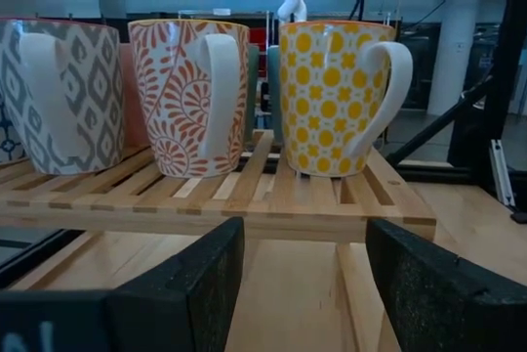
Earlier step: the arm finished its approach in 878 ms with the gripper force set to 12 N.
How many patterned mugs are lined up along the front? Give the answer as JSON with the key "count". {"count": 3}
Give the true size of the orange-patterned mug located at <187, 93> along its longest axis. I'd guess 4 in.
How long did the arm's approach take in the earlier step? 878 ms
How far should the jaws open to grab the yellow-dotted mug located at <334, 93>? It's about 4 in across.
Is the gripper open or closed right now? Open
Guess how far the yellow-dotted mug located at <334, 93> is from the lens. It's 8 in away.
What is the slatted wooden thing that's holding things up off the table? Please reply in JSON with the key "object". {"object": "rack"}
